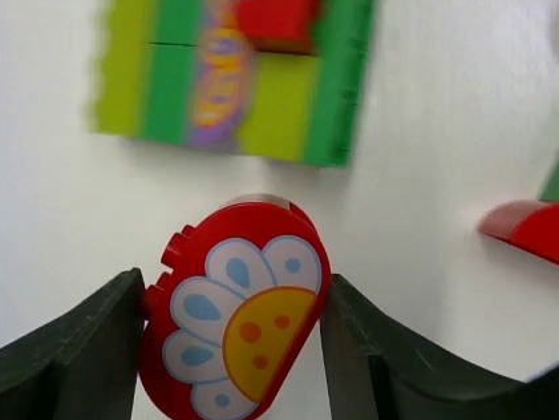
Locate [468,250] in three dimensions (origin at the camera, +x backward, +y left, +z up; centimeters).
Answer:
(-20.3, -7.3, -1.6)

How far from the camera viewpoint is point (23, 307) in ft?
0.71

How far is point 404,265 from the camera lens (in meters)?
0.20

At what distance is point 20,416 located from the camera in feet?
0.22

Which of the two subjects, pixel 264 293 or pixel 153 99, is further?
pixel 153 99

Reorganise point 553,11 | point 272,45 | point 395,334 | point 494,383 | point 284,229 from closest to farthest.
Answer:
point 494,383 → point 395,334 → point 284,229 → point 272,45 → point 553,11

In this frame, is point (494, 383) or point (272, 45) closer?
point (494, 383)

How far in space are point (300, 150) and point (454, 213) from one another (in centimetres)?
7.9

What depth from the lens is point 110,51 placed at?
0.17m

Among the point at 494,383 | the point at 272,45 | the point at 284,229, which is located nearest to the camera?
the point at 494,383

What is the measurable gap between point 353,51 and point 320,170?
0.187 feet

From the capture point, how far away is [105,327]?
4.17 inches

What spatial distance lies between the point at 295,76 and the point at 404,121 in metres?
0.06

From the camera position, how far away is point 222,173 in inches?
8.13

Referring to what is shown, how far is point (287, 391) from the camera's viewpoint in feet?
0.69

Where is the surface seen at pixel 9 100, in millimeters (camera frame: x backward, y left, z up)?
(-209, 111, 45)

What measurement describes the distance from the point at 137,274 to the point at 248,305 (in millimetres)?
37

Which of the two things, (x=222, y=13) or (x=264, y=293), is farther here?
(x=222, y=13)

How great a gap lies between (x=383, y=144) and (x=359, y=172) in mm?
14

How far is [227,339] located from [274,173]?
8.9cm

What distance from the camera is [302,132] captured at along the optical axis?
0.15 metres

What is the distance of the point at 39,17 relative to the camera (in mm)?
206

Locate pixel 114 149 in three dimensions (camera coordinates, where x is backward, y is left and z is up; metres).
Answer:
(-0.208, 0.067, 0.024)
